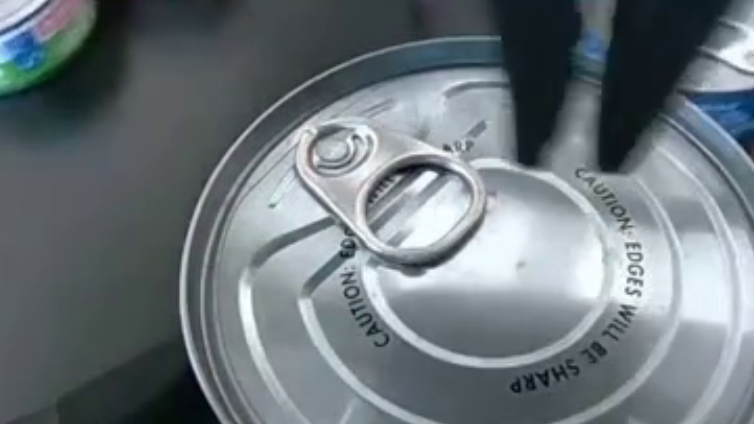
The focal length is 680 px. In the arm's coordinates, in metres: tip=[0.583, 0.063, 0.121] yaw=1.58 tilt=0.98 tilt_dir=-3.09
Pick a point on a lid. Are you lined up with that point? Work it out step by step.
Lid: pixel (493, 335)
Where the gripper would land if lowered straight down: (485, 345)
Gap right in the image ≈ 0.001 m
Gap up in the image ≈ -0.011 m
Image right, in the arm's axes = (cos(yaw), sin(yaw)) = (cos(1.58), sin(1.58)) = (-0.009, 1.000)
Image up, in the arm's axes = (-sin(yaw), cos(yaw)) = (-1.000, -0.009)
Move = gap right × image right + gap up × image up = 0.001 × (-0.009, 1.000) + (-0.011) × (-1.000, -0.009) = (0.011, 0.001) m
New position = tip + move = (0.583, 0.063) + (0.011, 0.001) = (0.594, 0.064) m
Distance to move = √(0.011² + 0.001²) = 0.011 m
Lined up (within 0.02 m)? 0.011 < 0.02, so yes
